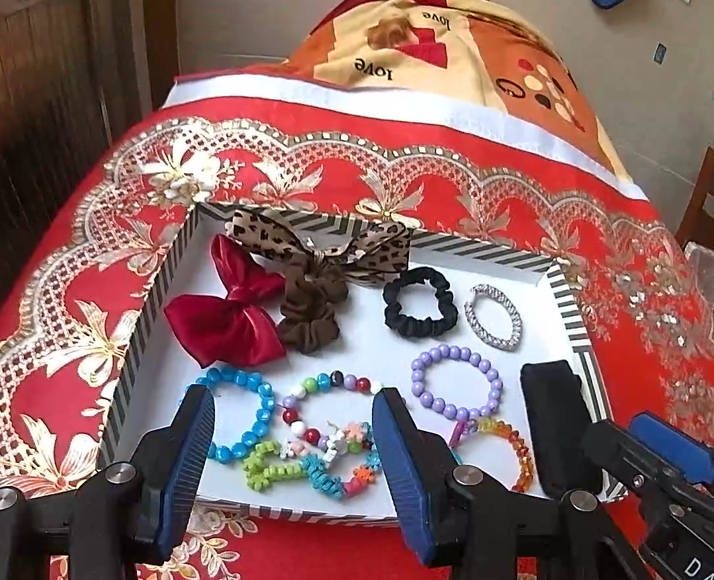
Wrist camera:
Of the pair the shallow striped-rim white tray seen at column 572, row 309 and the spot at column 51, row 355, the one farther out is the shallow striped-rim white tray seen at column 572, row 309.
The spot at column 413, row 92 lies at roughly 46.5 centimetres from the camera.
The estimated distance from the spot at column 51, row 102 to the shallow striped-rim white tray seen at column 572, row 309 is 65.4 centimetres.
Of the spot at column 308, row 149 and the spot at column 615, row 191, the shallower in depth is the spot at column 308, row 149.
